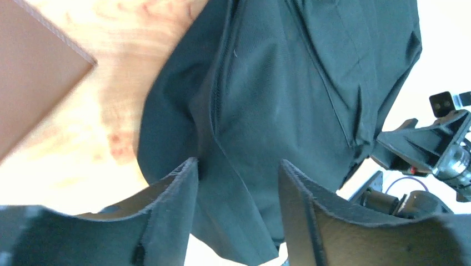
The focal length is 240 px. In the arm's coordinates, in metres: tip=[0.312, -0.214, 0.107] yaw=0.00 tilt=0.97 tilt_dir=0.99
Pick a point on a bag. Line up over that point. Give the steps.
Bag: at (275, 90)
Spot straight below the gripper: (205, 153)
Offset right in the picture ~ 0.065 m
Offset up in the picture ~ 0.049 m
Picture right, in the arm's axes = (cos(yaw), sin(yaw)) = (cos(0.00), sin(0.00)) = (1.000, 0.000)
Picture up, in the arm's axes = (-sin(yaw), cos(yaw)) = (0.000, 1.000)
Move = offset right * picture right + offset up * picture up = 0.065 * (1.000, 0.000) + 0.049 * (0.000, 1.000) = (0.065, 0.049) m
New position = tip + move = (0.312, -0.214) + (0.065, 0.049) = (0.377, -0.165) m
Length of the move = sqrt(0.065**2 + 0.049**2) = 0.081 m
Lined up to begin with (within 0.02 m)? 0.081 >= 0.02, so no
